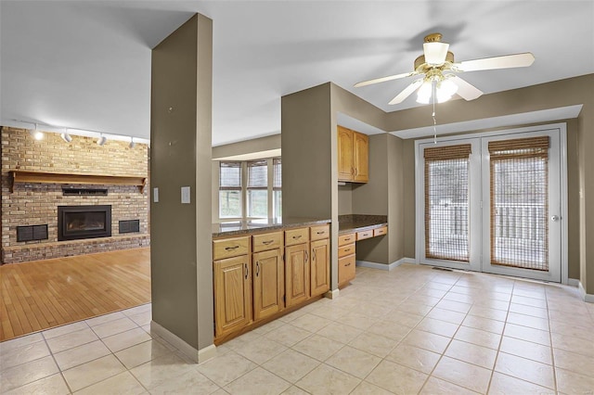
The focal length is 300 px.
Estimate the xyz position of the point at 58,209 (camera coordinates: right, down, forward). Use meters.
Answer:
(-4.67, 0.23, 5.93)

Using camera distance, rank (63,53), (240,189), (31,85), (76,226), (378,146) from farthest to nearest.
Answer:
(240,189) → (76,226) → (378,146) → (31,85) → (63,53)

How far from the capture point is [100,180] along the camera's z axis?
634 centimetres

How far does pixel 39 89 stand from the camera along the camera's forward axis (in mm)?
3592

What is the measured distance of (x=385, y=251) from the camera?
4766mm

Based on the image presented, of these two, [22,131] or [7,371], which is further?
[22,131]

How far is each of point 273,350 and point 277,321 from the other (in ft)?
1.76

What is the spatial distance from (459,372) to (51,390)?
2637mm

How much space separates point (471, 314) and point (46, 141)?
7403 mm

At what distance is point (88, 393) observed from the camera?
1855mm

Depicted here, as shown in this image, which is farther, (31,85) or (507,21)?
(31,85)

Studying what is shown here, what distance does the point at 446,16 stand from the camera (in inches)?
86.4

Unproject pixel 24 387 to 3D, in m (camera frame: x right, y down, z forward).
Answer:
(-1.74, 1.21, 1.93)

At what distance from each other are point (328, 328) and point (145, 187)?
6.00 metres

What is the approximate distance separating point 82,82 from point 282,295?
324 cm

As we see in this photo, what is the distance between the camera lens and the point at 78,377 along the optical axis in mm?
2023

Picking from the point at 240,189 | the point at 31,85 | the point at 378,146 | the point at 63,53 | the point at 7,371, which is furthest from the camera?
the point at 240,189

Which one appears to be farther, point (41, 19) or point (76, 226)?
point (76, 226)

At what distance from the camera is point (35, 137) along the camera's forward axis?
5520 millimetres

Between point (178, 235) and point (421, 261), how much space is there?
13.7 ft

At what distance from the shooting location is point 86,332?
2701 mm

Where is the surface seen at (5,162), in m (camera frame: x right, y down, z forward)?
(-5.19, -0.62, 5.38)

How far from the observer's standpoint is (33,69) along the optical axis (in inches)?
120
